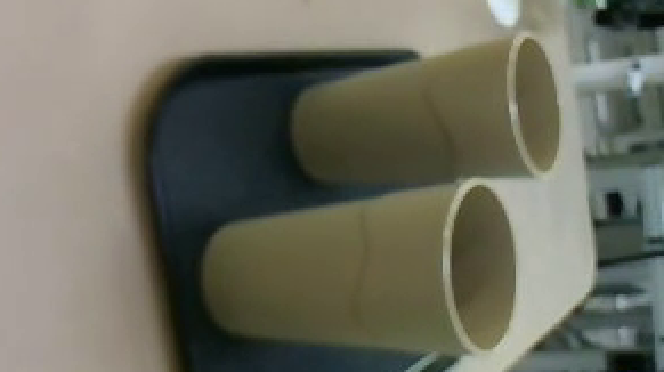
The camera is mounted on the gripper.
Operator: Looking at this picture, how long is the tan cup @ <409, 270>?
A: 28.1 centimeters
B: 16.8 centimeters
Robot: B
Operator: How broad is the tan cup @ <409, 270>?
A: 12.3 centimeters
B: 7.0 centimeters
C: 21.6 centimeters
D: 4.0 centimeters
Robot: B
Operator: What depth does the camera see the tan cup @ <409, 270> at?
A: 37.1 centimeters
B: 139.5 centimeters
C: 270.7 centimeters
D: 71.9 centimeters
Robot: A
